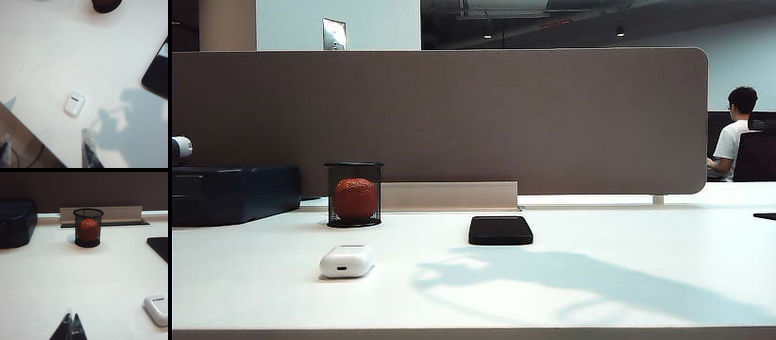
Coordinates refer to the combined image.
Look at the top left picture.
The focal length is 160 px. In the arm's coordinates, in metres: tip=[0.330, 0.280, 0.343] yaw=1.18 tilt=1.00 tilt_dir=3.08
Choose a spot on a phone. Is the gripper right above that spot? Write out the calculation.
Phone: pixel (159, 75)
Where the gripper would land: (121, 147)
Offset right in the image: about 0.096 m
Offset up in the image: about 0.147 m
Image right, in the arm's axes = (cos(yaw), sin(yaw)) = (cos(1.18), sin(1.18)) = (0.381, 0.925)
Image up, in the arm's axes = (-sin(yaw), cos(yaw)) = (-0.925, 0.381)
Move = offset right * image right + offset up * image up = 0.096 * (0.381, 0.925) + 0.147 * (-0.925, 0.381) = (-0.099, 0.145) m
Goal = tip + move = (0.330, 0.280) + (-0.099, 0.145) = (0.231, 0.425) m
Length of the move = sqrt((-0.099)^2 + 0.145^2) = 0.176 m
Lined up (within 0.02 m)? 0.176 >= 0.02, so no
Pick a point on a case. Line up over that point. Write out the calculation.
Case: pixel (74, 104)
Where the gripper would land: (121, 147)
Offset right in the image: about -0.096 m
Offset up in the image: about 0.098 m
Image right, in the arm's axes = (cos(yaw), sin(yaw)) = (cos(1.18), sin(1.18)) = (0.381, 0.925)
Image up, in the arm's axes = (-sin(yaw), cos(yaw)) = (-0.925, 0.381)
Move = offset right * image right + offset up * image up = -0.096 * (0.381, 0.925) + 0.098 * (-0.925, 0.381) = (-0.127, -0.051) m
Goal = tip + move = (0.330, 0.280) + (-0.127, -0.051) = (0.203, 0.229) m
Length of the move = sqrt((-0.127)^2 + (-0.051)^2) = 0.137 m
Lined up before moving (within 0.02 m)? 0.137 >= 0.02, so no
